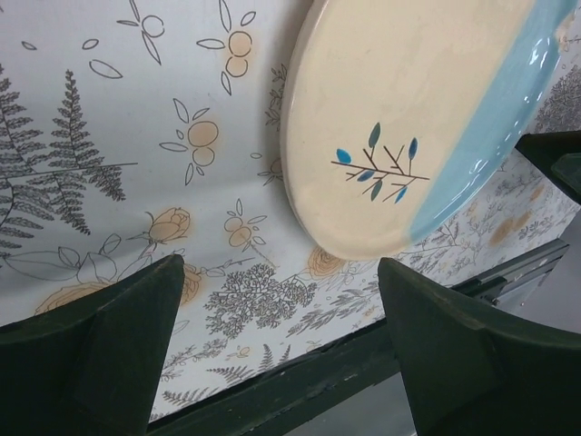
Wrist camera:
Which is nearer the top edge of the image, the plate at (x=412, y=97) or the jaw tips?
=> The plate at (x=412, y=97) is closer to the top edge than the jaw tips.
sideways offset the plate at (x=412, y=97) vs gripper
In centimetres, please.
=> It's 6.9 centimetres to the right.
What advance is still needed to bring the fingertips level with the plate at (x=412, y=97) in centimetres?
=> 8.8 centimetres ahead.
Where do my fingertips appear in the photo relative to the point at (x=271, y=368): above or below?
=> In the photo, the fingertips are above the point at (x=271, y=368).
